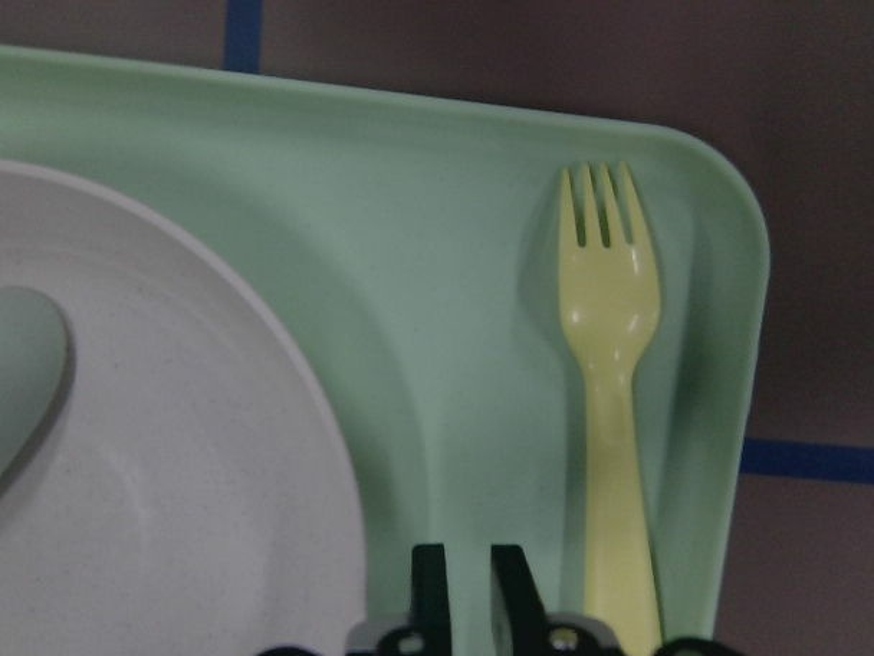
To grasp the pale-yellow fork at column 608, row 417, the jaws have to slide right.
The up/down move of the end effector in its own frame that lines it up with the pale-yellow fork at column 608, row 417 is 4 cm up.
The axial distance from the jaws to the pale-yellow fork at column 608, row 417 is 2 cm.
